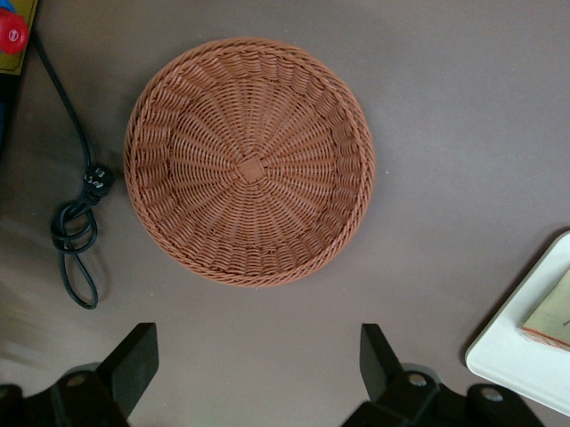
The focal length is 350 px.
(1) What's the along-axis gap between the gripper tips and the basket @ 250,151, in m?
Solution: 0.29 m ahead.
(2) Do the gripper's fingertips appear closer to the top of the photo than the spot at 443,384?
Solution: Yes.
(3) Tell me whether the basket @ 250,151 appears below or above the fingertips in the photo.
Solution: In the photo, the basket @ 250,151 is above the fingertips.
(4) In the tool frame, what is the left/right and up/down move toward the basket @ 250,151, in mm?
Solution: Go 32 mm to the left and 89 mm up.
